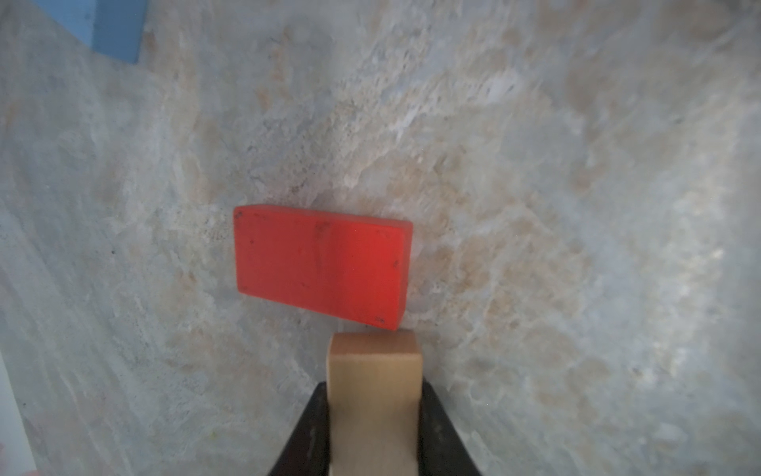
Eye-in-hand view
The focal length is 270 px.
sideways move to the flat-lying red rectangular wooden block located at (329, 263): Left by 1.5 centimeters.
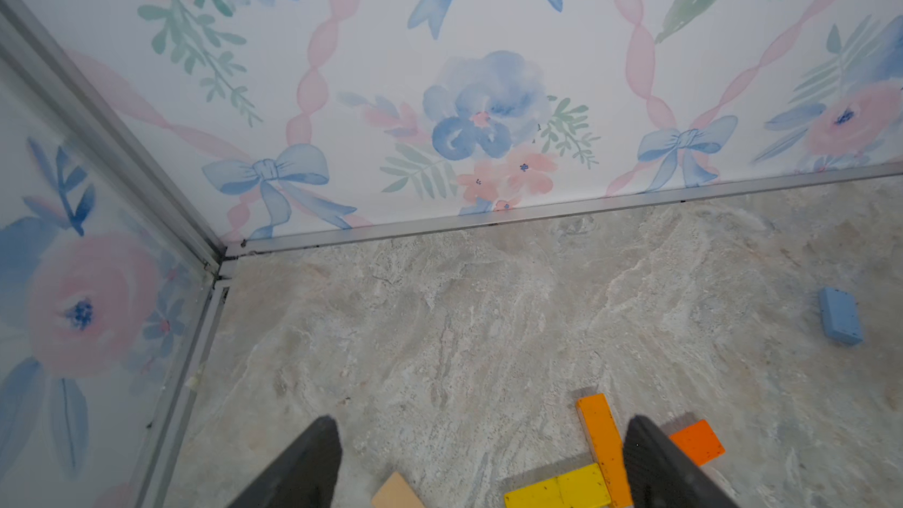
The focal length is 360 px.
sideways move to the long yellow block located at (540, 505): Right by 4.8 centimeters.
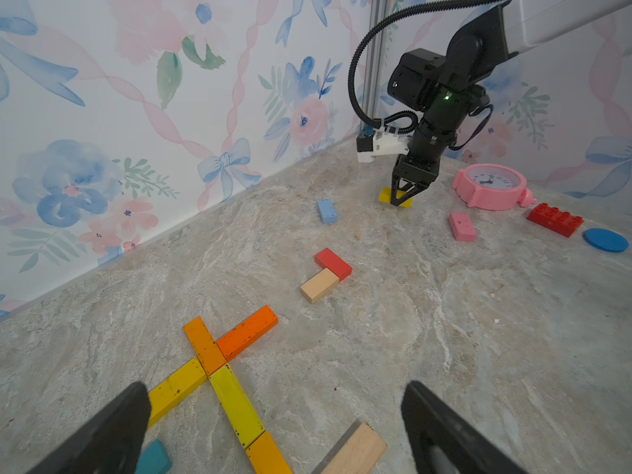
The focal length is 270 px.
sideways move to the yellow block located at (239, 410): Left by 4.4 centimeters.
